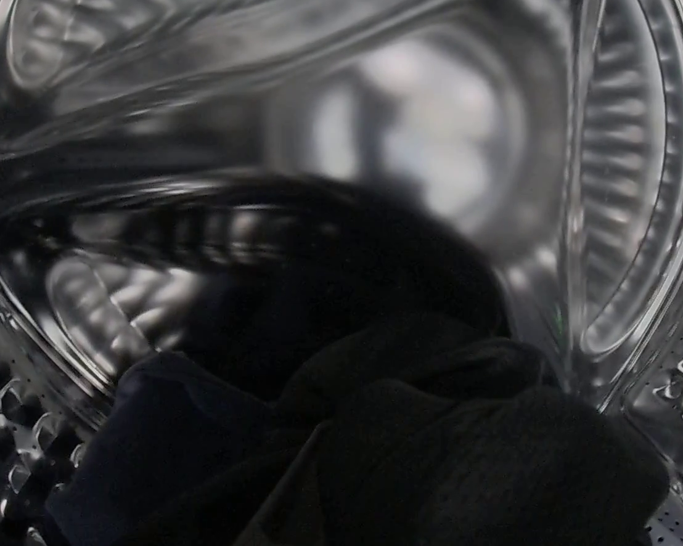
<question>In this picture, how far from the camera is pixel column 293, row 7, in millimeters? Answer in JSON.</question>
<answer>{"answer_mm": 88}</answer>
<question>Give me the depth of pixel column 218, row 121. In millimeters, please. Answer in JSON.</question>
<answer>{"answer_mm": 108}</answer>
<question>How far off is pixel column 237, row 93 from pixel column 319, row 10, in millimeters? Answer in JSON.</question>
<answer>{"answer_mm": 41}</answer>
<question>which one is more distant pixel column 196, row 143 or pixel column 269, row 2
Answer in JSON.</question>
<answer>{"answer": "pixel column 196, row 143"}</answer>
